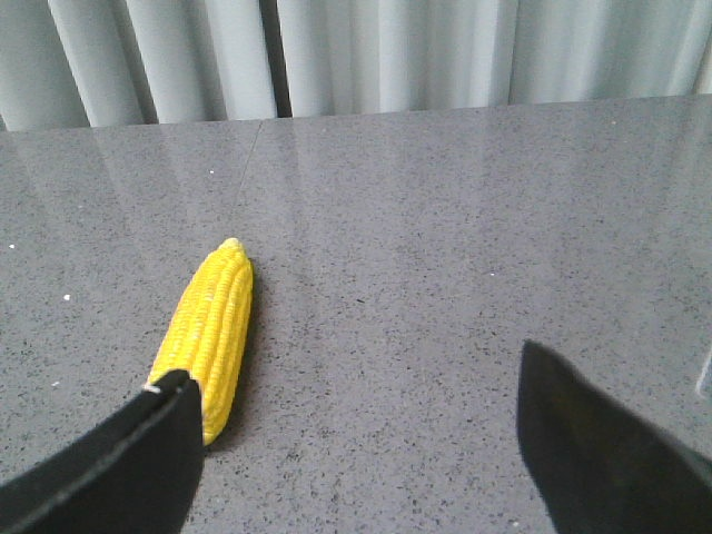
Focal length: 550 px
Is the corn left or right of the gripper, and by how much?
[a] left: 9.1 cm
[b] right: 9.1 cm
[a] left: 9.1 cm
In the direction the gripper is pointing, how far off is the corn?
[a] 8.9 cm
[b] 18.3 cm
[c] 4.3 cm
[b] 18.3 cm
